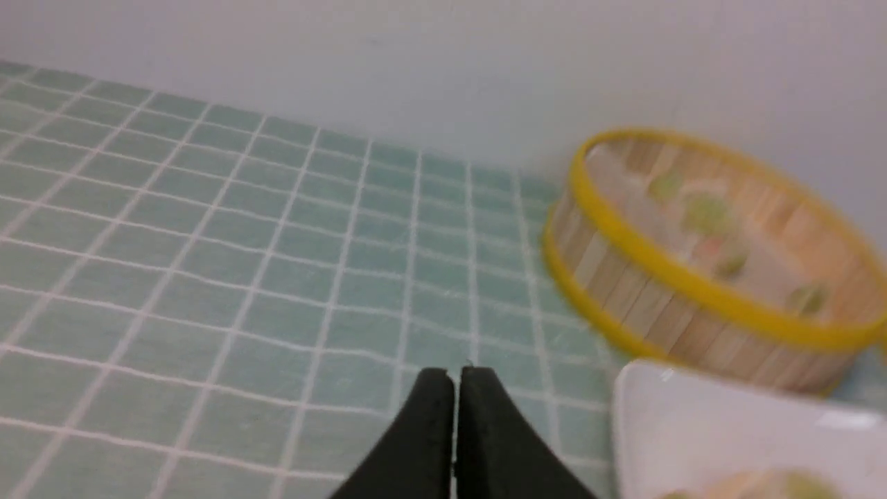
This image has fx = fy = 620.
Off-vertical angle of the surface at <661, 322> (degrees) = 0
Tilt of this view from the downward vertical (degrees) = 58
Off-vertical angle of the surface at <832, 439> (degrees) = 55
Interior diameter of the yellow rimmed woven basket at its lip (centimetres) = 25
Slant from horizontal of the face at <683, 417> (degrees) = 19
